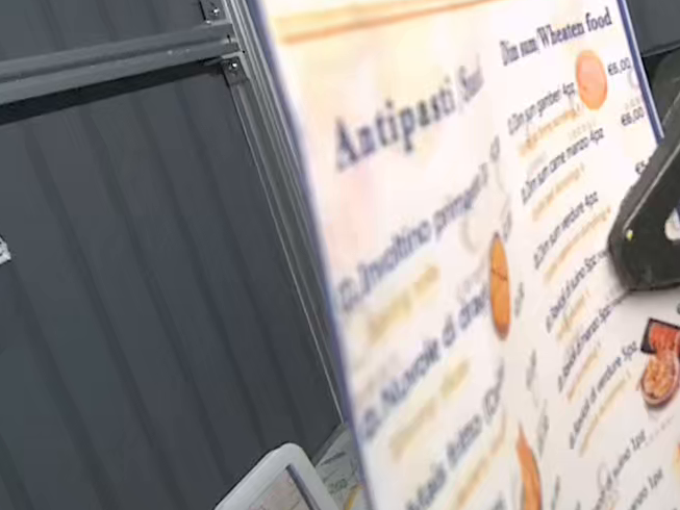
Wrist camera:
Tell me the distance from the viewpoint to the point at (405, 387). 7.6 cm
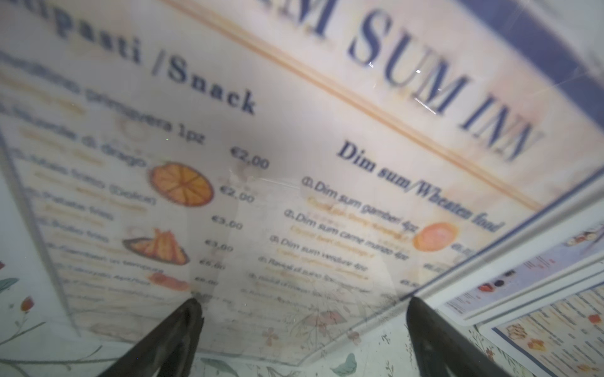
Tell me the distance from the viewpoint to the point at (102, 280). 9.7 cm
